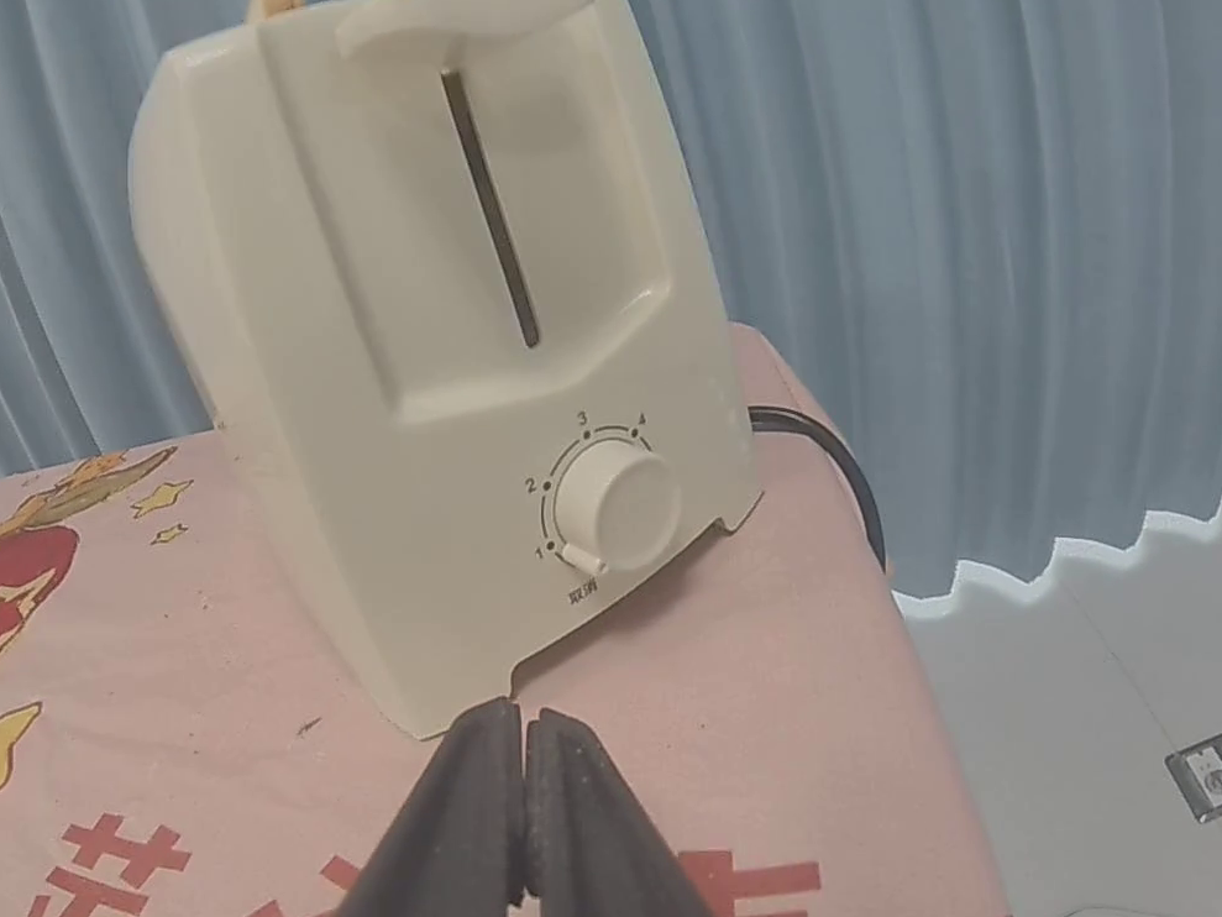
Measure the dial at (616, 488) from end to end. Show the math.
Physical size ≈ 3.0 cm
Endpoints: (616, 438), (616, 572)
Apparent size = 572 − 438 = 134 px
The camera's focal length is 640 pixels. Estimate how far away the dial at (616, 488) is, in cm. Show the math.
Depth = focal length × physical size / apparent size = 640 × 3.0 / 134 = 14.3 cm
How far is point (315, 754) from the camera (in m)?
0.147
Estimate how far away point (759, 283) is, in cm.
82.3
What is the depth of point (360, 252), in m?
0.118
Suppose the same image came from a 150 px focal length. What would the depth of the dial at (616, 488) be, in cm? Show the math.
Depth = focal length × physical size / apparent size = 150 × 3.0 / 134 = 3.4 cm
